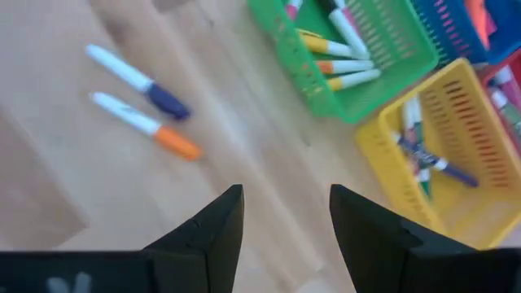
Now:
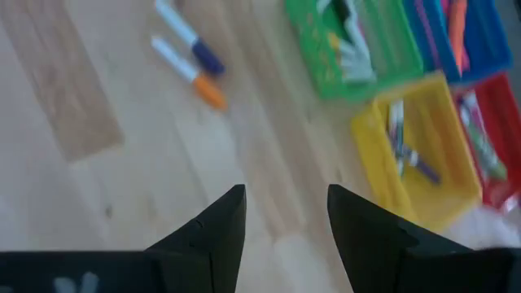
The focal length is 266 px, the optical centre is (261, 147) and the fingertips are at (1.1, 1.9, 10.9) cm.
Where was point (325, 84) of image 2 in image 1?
[315, 99]
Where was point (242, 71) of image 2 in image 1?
[214, 106]
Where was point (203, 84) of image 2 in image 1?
[167, 135]
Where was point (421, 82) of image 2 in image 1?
[438, 71]
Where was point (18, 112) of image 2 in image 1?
out of view
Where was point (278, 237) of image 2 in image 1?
[290, 291]
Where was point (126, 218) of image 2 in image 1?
out of view
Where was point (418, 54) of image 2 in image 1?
[429, 40]
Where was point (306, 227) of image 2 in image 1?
[320, 271]
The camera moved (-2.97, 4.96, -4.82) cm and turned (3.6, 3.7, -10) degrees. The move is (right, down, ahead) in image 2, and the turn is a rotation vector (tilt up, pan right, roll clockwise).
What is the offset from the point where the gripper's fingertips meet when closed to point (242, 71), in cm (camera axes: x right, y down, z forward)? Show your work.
Match in image 1: (214, 106)
Lens distortion: small
Corrected for the turn = (214, 106) rotated by (-3.6, -3.7, 10) degrees = (203, 113)
Disparity in y = 113 - 71 = 42 px
Pixels from centre = 113 - 147 = -34 px
Depth = (focal length * move down - pixels from centre * move ahead) / disparity = (266 * 4.96 - (-34) * (-4.82)) / 42 = (1319.36 - 163.88) / 42 = 1155.48 / 42 = 27.5 cm
Right of the camera = (x - centre x) * depth / focal length = (242 - 261) * 27.5 / 266 = -2.0 cm
Down from the camera = (y - centre y) * depth / focal length = (71 - 147) * 27.5 / 266 = -7.9 cm
Offset = (right, down, depth) - fingertips = (-2.0, -7.9, 27.5) - (1.1, 1.9, 10.9) = (-3.1, -9.8, 16.6) cm
Would the fingertips close on that exact spot? no
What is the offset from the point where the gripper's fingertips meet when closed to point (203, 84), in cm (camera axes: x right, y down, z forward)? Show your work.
Match in image 1: (167, 135)
Lens distortion: small
Corrected for the turn = (167, 135) rotated by (-3.6, -3.7, 10) degrees = (150, 134)
Disparity in x = 150 - 203 = -53 px
Pixels from centre = 150 - 261 = -111 px
Depth = (focal length * move right - pixels from centre * move ahead) / disparity = (266 * (-2.97) - (-111) * (-4.82)) / (-53) = (-790.02 - 535.02) / (-53) = -1325.04 / (-53) = 25.0 cm
Right of the camera = (x - centre x) * depth / focal length = (203 - 261) * 25.0 / 266 = -5.5 cm
Down from the camera = (y - centre y) * depth / focal length = (84 - 147) * 25.0 / 266 = -5.9 cm
Offset = (right, down, depth) - fingertips = (-5.5, -5.9, 25.0) - (1.1, 1.9, 10.9) = (-6.6, -7.8, 14.1) cm
Would the fingertips close on that exact spot? no
